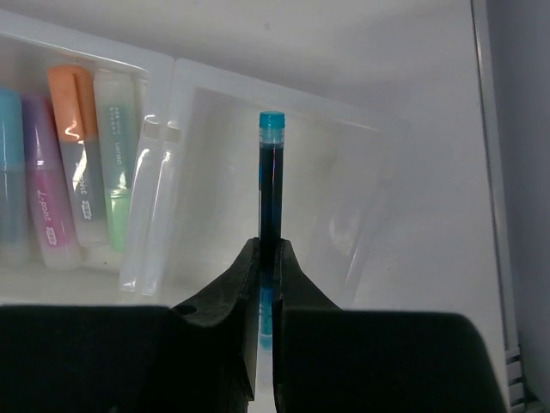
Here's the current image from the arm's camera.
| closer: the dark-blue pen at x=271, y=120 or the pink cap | the dark-blue pen |
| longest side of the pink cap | 4cm |
